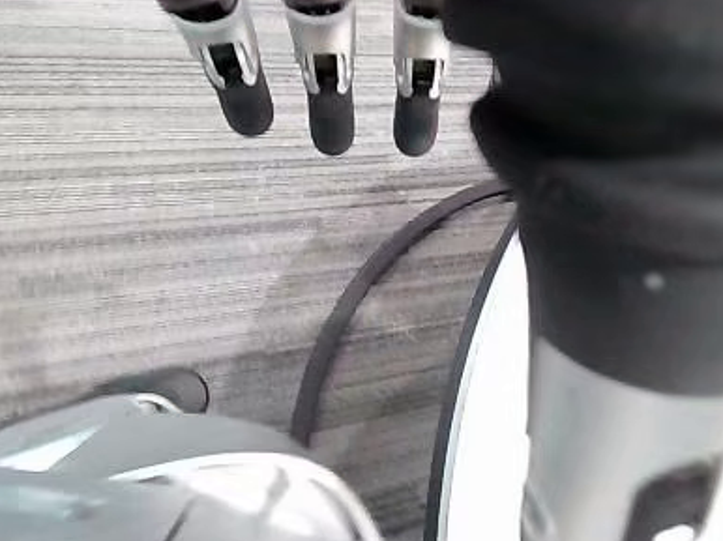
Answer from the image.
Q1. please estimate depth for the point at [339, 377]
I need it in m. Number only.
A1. 0.605

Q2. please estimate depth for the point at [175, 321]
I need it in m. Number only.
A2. 0.569

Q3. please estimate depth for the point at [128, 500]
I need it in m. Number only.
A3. 0.167

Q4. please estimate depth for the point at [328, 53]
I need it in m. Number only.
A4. 0.168

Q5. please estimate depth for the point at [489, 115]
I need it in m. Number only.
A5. 0.063

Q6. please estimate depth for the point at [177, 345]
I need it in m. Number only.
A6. 0.566

